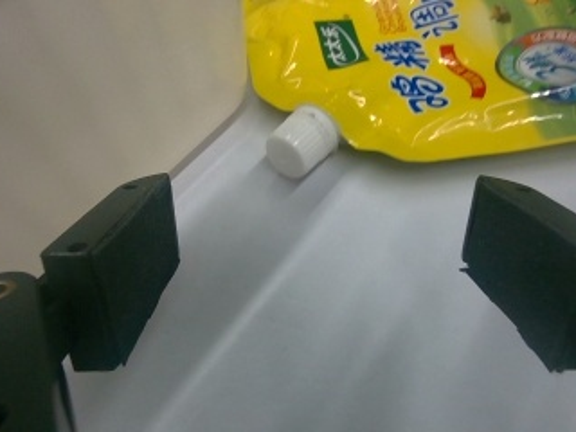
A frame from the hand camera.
(1) Which is the more distant of the point at (490, 164) and the point at (548, 296)? Reply in plain English.
Solution: Of the point at (490, 164) and the point at (548, 296), the one farther from the camera is the point at (490, 164).
(2) Could you estimate how far the white cap seen at (301, 152) is from the camera? Reply in plain English.
Solution: The distance between the lens and the white cap seen at (301, 152) is 14.0cm.
(3) Looking at this photo, what's the depth of the point at (179, 123)? Reply in plain English.
Solution: The point at (179, 123) appears at a camera distance of 13.7cm.
